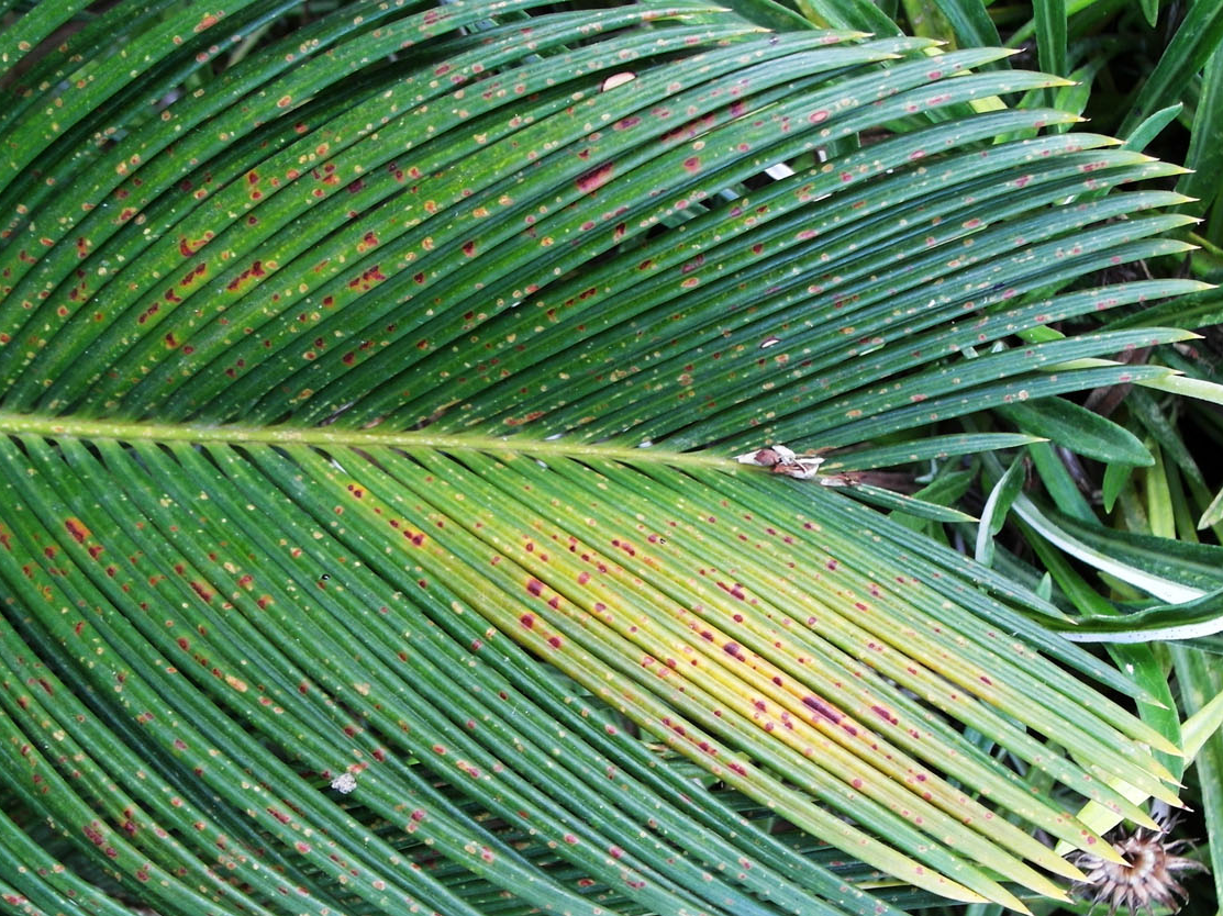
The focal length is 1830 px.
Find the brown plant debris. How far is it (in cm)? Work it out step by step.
Pixel: (1136, 877)
Edges: (1093, 904), (1190, 841)
Span in pixels = sqrt((1190 - 1093)**2 + (904 - 841)**2) = 116 px
Physical span ~ 3.5 cm
Distance = focal length * physical span / span in pixels = 1830 * 3.5 / 116 = 55.2 cm
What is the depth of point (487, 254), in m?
0.490
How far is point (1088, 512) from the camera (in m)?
0.582
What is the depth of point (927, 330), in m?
0.521
